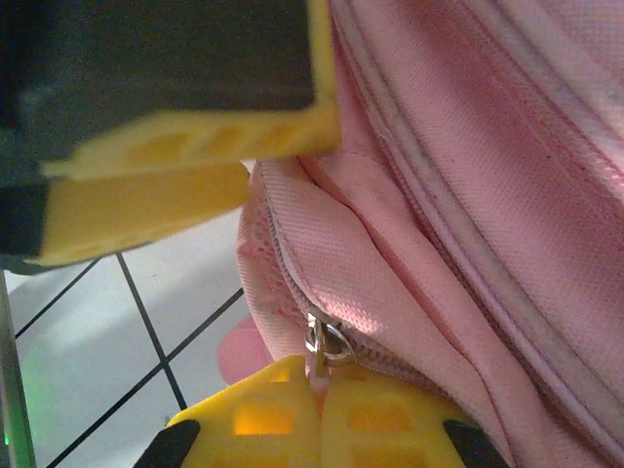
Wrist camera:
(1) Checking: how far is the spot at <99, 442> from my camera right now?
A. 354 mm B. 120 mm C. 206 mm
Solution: C
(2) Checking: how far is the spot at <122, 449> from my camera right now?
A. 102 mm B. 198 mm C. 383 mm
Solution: B
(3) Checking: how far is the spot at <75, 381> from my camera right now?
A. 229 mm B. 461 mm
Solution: A
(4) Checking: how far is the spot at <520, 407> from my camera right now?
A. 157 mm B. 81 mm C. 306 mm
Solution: B
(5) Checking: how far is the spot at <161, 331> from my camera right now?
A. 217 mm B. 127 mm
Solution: A
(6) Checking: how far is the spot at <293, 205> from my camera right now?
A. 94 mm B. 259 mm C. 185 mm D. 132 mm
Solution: A
